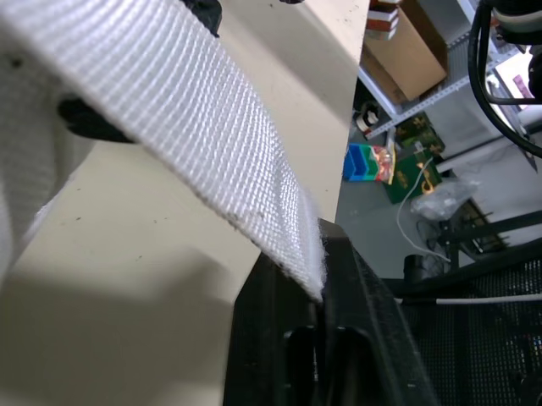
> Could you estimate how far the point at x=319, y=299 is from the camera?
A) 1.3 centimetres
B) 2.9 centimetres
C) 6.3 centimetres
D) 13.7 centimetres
C) 6.3 centimetres
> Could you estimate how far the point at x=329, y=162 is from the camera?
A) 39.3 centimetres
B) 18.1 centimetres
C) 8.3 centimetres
B) 18.1 centimetres
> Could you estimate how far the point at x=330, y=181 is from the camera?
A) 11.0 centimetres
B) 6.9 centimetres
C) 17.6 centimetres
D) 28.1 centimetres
C) 17.6 centimetres
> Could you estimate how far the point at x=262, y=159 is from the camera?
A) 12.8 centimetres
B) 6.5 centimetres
B) 6.5 centimetres
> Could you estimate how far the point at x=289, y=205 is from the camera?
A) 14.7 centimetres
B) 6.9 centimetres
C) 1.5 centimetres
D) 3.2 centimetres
B) 6.9 centimetres
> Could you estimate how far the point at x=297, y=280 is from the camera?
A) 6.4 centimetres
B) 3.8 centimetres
A) 6.4 centimetres
